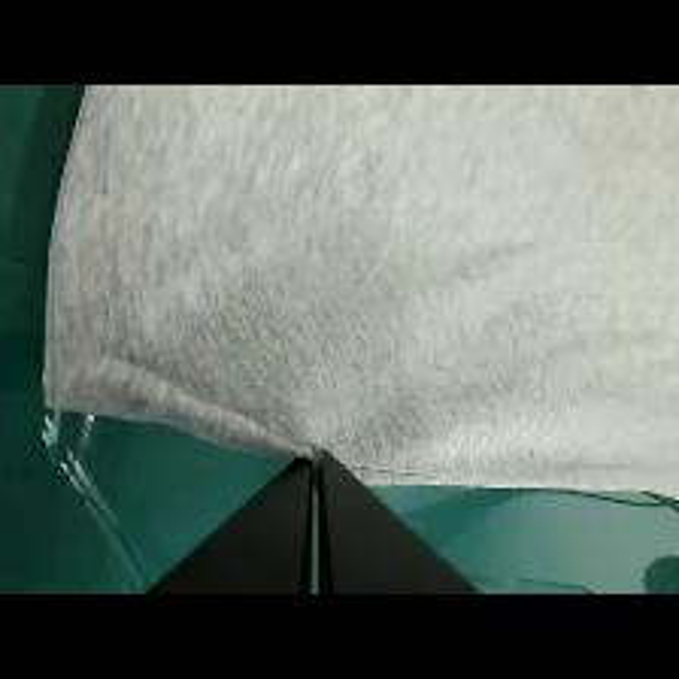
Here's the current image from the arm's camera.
Estimate the camera's range to the spot at (71, 459).

22.1 cm

What's the distance from my viewpoint to the spot at (134, 577)?

24.3 cm

Which of the spot at (53, 498) or the spot at (43, 134) is the shorter distance from the camera?

The spot at (43, 134)

depth from camera for the spot at (201, 519)

25.0 cm

At what distance from the camera does the spot at (34, 271) appear?

20.1 cm

In this picture, how far from the camera is the spot at (80, 474)?

22.4 cm

